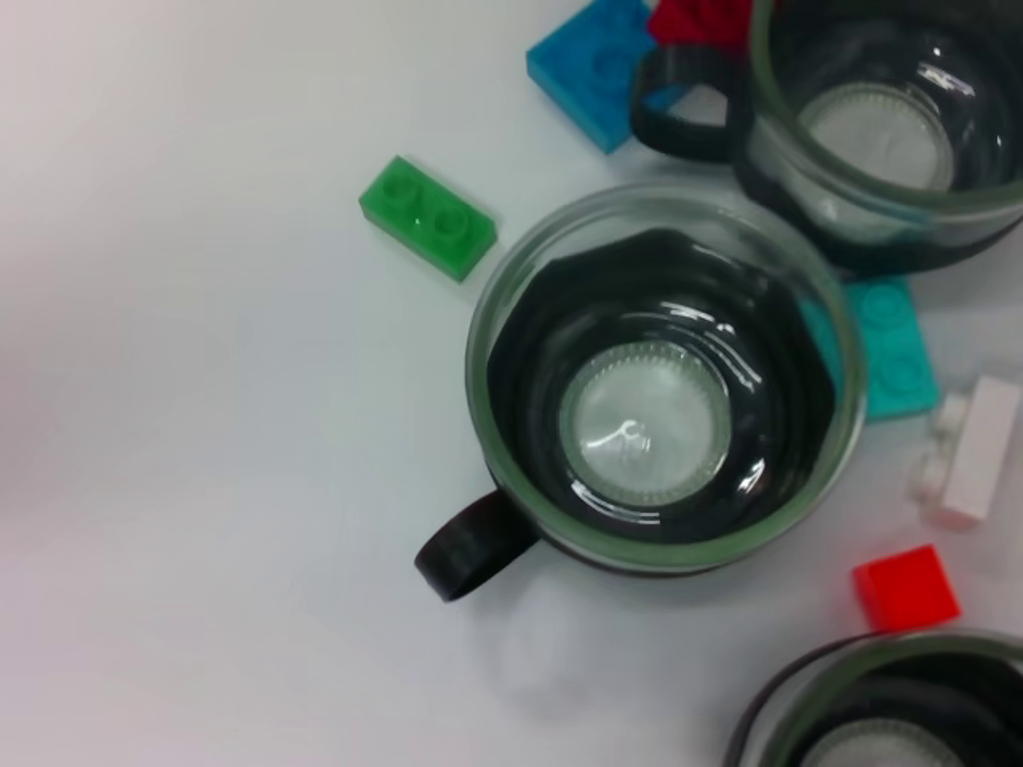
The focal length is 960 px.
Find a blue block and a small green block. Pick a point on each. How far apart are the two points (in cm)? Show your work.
Blue block: pixel (584, 64), depth ≈ 24.9 cm
Small green block: pixel (406, 203), depth ≈ 24.3 cm
Offset in the image plane ≈ 5.8 cm
Depth offset = 24.9 − 24.3 = 0.6 cm
Straight-line distance = √(offset in the image plane² + depth offset²) = √(5.8² + 0.6²) = 5.8 cm
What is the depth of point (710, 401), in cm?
22.1
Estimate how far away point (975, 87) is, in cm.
23.6
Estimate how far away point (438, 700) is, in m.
0.218
